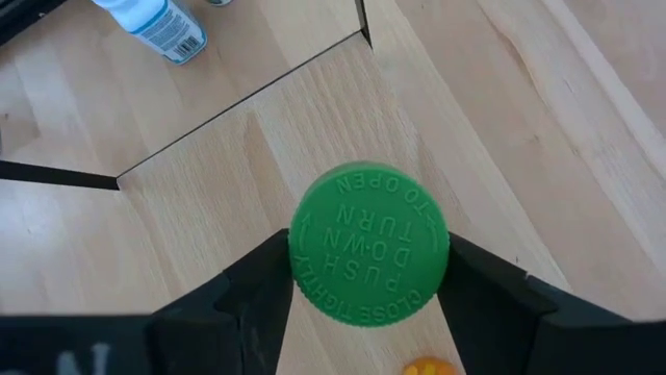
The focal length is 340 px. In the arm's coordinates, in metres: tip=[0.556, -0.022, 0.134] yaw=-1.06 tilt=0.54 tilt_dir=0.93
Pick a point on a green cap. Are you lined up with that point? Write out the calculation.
Green cap: at (368, 233)
Spot straight below the gripper: (366, 244)
Gap right in the picture: about 0.004 m
Gap up in the picture: about 0.003 m
Picture right, in the arm's axes = (cos(yaw), sin(yaw)) = (cos(-1.06), sin(-1.06)) = (0.489, -0.872)
Picture up, in the arm's axes = (-sin(yaw), cos(yaw)) = (0.872, 0.489)
Move = gap right * picture right + gap up * picture up = 0.004 * (0.489, -0.872) + 0.003 * (0.872, 0.489) = (0.005, -0.002) m
Goal = tip + move = (0.556, -0.022) + (0.005, -0.002) = (0.561, -0.024) m
Length of the move = sqrt(0.005^2 + (-0.002)^2) = 0.005 m
Lined up (within 0.02 m)? 0.005 < 0.02, so yes
